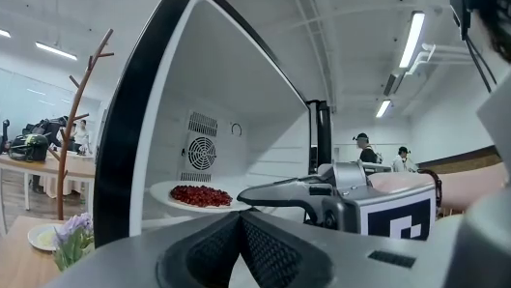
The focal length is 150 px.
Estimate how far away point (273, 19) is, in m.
1.97
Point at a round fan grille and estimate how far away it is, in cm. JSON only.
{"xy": [202, 153], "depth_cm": 34.9}
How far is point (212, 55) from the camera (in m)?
0.20
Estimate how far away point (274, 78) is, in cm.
25.3
